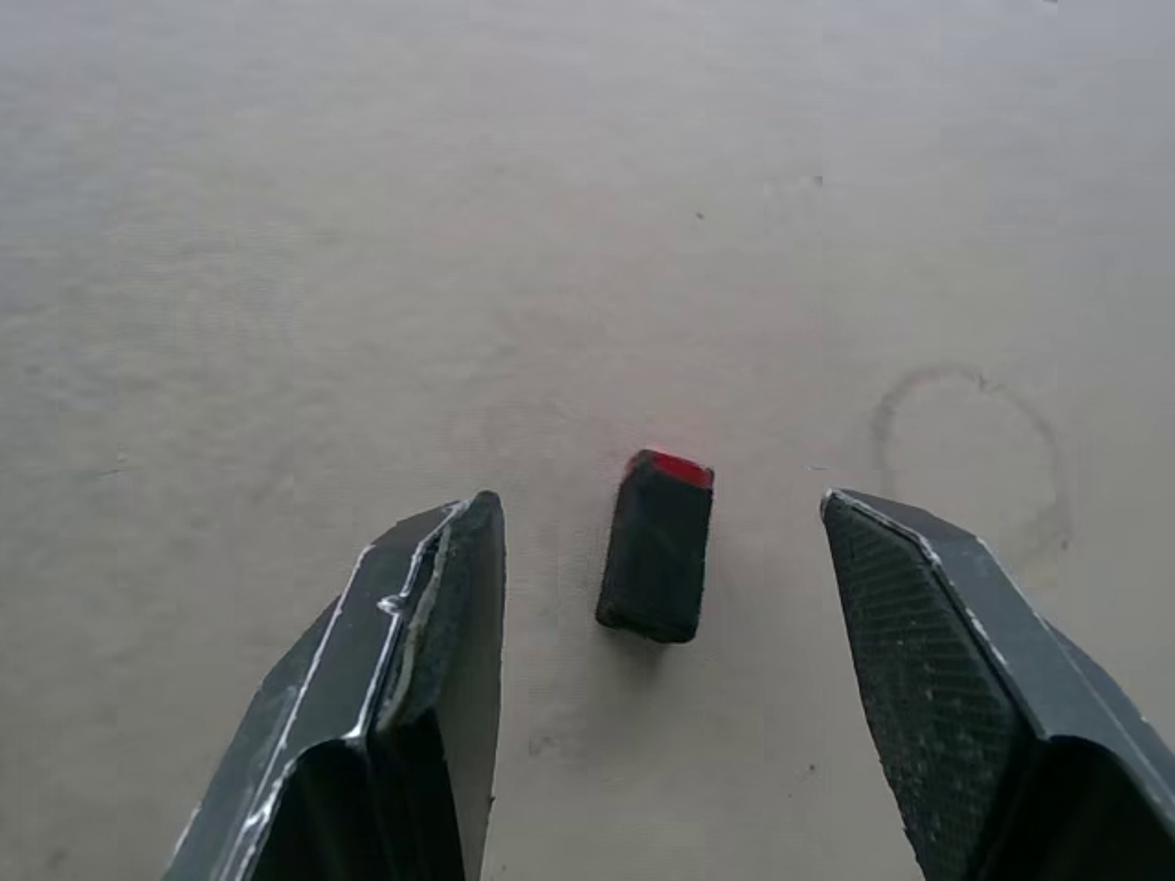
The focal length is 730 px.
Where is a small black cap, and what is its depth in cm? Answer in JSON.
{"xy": [656, 546], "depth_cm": 12.2}
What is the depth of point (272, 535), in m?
0.11
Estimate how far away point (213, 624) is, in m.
0.10
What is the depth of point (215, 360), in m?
0.12
